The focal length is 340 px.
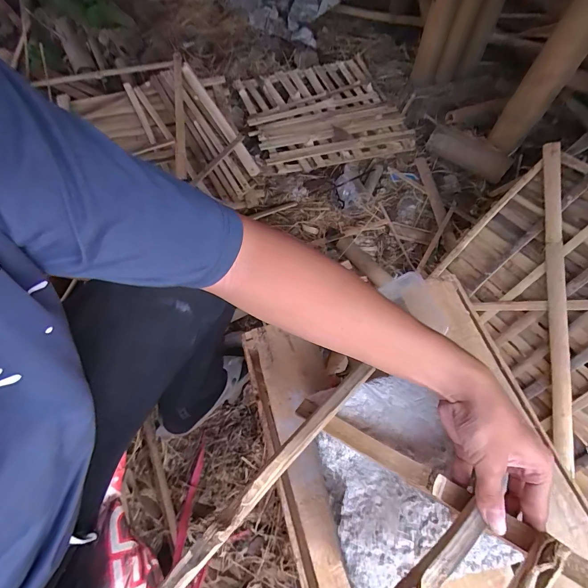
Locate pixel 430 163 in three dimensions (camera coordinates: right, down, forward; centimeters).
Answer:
(45.6, -43.7, 113.9)

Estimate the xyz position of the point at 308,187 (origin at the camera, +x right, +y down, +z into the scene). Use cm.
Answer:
(4.8, -33.8, 108.1)

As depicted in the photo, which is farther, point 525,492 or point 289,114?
point 289,114

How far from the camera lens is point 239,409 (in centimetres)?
78.4

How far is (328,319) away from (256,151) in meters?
0.941

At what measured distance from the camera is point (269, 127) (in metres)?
1.143

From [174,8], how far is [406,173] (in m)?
1.129

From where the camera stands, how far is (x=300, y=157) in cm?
106.5

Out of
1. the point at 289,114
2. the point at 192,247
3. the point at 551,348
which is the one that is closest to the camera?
the point at 192,247

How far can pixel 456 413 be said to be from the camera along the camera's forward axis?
0.303m

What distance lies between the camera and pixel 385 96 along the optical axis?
1.304 meters

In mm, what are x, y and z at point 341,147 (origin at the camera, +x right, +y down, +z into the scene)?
(155, -478, 1107)

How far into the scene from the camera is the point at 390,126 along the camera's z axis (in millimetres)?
1212

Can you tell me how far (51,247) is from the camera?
0.702ft

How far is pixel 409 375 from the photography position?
1.025 ft

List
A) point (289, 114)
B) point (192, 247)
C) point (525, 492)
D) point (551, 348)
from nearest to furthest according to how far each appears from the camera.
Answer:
1. point (192, 247)
2. point (525, 492)
3. point (551, 348)
4. point (289, 114)

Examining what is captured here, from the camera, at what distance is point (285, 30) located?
55.48 inches

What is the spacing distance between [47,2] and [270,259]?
160.8 cm

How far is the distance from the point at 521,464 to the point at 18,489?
423mm

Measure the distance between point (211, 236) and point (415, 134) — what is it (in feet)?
3.775

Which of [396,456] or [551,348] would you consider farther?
[551,348]

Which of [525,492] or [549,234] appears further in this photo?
[549,234]

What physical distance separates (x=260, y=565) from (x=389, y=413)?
49.9 cm
